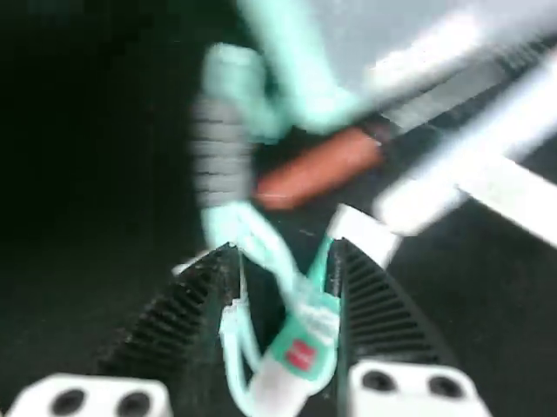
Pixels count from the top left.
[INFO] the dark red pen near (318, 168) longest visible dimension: 2in
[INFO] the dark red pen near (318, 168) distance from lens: 6in
